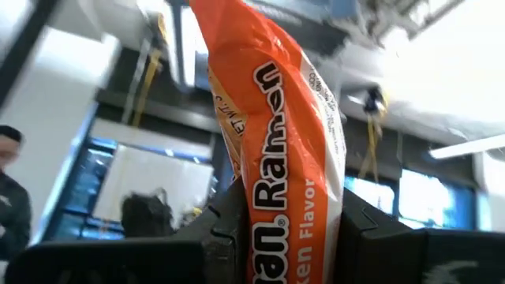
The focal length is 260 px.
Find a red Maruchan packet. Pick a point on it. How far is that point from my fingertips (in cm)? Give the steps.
Where the fingertips would meet: at (282, 185), depth ~ 10.9 cm
Red Maruchan packet: at (276, 103), depth ~ 7.8 cm
Ahead = object depth - fingertip depth = 7.8 - 10.9 = -3.1 cm
Right of the fingertips ~ -0.5 cm
Down from the fingertips ~ -3.0 cm
Distance = sqrt(ahead**2 + right**2 + down**2) = sqrt((-3.1)**2 + (-0.5)**2 + (-3.0)**2) = 4.3 cm
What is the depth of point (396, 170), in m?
4.219
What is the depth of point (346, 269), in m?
0.074
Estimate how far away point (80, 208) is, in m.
3.146
